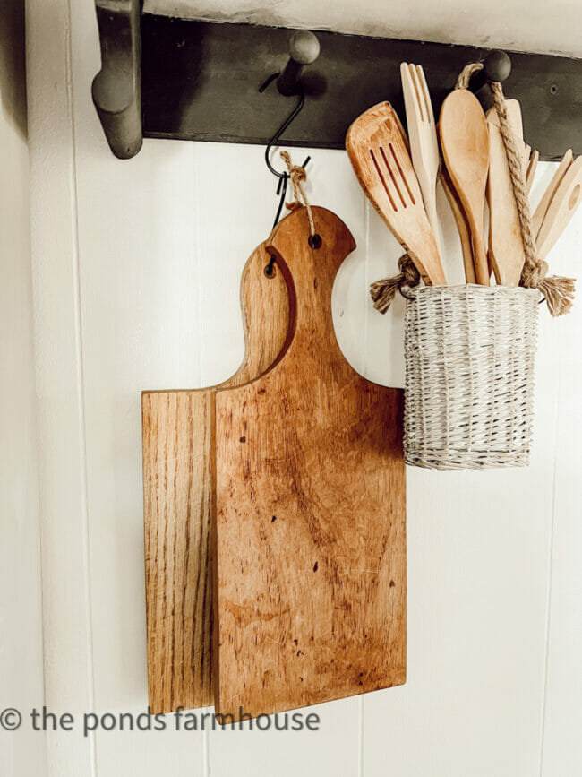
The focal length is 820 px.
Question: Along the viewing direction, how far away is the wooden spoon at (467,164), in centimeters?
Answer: 71.0

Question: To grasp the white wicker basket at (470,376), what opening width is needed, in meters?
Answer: 0.104

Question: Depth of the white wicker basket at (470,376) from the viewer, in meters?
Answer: 0.670

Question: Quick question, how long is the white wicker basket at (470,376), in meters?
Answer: 0.152

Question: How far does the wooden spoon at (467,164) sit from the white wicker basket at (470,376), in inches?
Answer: 7.5

